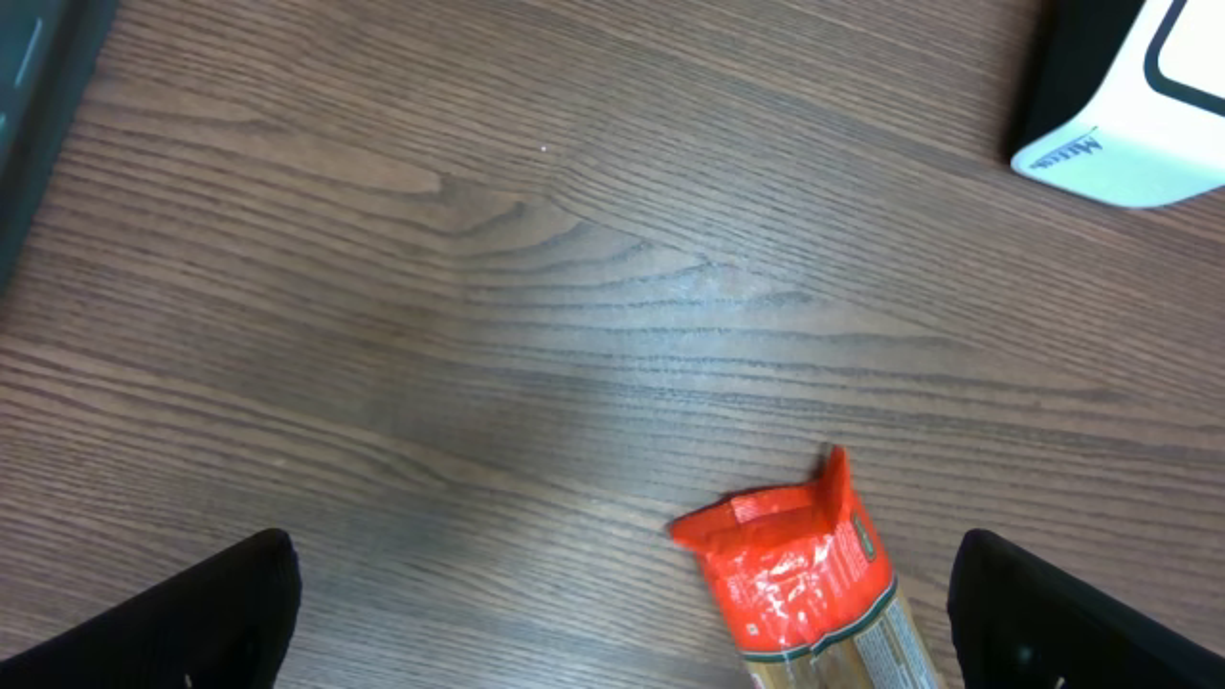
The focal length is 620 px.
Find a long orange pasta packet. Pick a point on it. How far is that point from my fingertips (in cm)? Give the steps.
Where the fingertips would meet: at (608, 566), depth ≈ 9.5 cm
Long orange pasta packet: at (785, 542), depth ≈ 29.8 cm
Ahead = object depth - fingertip depth = 29.8 - 9.5 = 20.3 cm
Right of the fingertips ≈ 8.3 cm
Down from the fingertips ≈ 6.0 cm
Straight-line distance = √(ahead² + right² + down²) = √(20.3² + 8.3² + 6.0²) = 22.7 cm
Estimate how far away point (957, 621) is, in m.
0.087
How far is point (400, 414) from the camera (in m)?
0.288
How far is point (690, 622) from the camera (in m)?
0.309
